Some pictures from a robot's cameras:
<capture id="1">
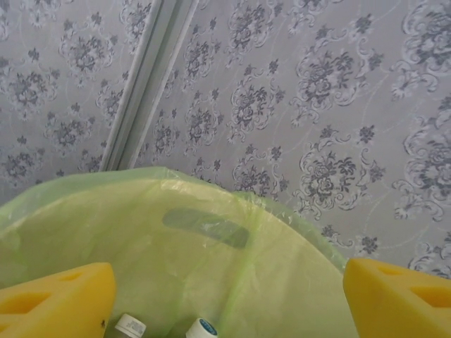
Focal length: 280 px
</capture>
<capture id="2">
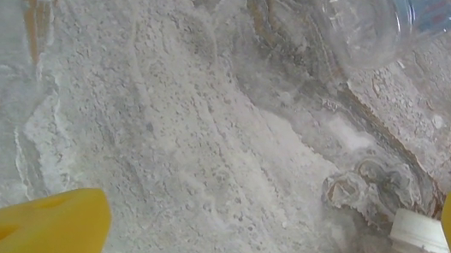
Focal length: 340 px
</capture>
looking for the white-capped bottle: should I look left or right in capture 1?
left
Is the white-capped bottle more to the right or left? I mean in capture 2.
right
